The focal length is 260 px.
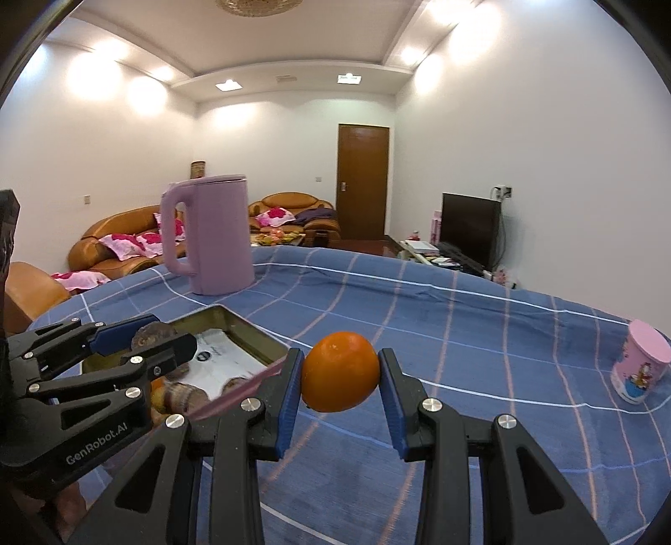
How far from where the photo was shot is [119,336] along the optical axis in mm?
122

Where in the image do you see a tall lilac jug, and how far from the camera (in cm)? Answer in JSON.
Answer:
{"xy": [216, 235], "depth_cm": 40.7}

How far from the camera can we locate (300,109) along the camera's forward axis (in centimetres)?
353.2

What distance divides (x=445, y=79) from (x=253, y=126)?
315.1 centimetres

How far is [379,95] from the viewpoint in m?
3.510

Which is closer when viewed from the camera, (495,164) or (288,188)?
(495,164)

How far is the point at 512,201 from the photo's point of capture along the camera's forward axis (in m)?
1.272

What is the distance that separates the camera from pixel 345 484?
0.142 metres

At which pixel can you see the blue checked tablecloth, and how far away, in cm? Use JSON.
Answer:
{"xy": [482, 361], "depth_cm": 27.3}

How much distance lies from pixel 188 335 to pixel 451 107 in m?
2.665

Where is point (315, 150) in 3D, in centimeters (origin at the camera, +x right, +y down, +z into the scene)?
(-39.0, -227.9, 381.8)

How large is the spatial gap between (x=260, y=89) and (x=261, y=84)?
0.737 ft

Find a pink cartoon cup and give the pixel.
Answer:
(640, 367)

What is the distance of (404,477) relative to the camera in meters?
0.147

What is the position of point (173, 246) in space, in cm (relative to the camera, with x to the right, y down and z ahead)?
(-27.3, -6.9, 35.8)

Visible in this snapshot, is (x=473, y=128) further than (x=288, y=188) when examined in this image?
No

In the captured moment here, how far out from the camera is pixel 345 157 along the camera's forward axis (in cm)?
390.7

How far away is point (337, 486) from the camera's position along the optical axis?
141 millimetres

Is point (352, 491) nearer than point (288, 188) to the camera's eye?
Yes

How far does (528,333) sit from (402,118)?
4.089 meters
